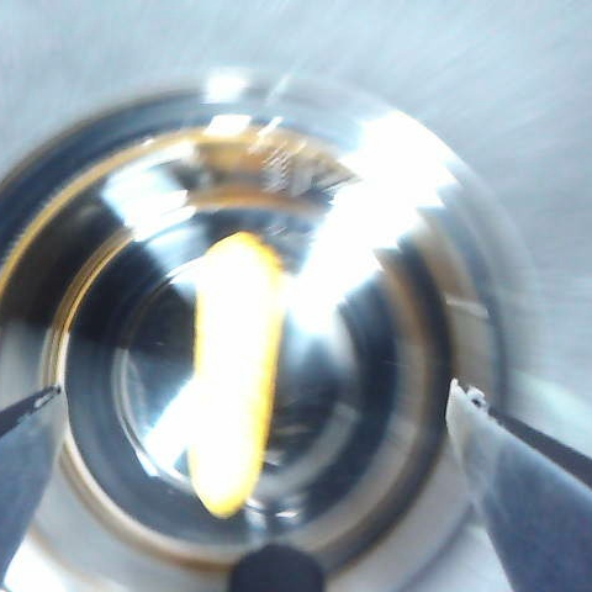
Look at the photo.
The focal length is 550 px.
Straight-line distance, gripper fingertips to the pot located at 339,327? [metres] Roughly is fine. Use a full sentence. The gap from the gripper tips to the pot located at 339,327 is around 0.18 m.
The corn located at 234,370, left of the hand or right of it? Use a full sentence. The lateral correction needed for the corn located at 234,370 is to the left.
Determine the axial distance between the fingertips and the corn located at 234,370. [metres] Roughly is fine. Use a full sentence. Projected onto the approach axis, the distance from the fingertips to the corn located at 234,370 comes to 0.11 m.
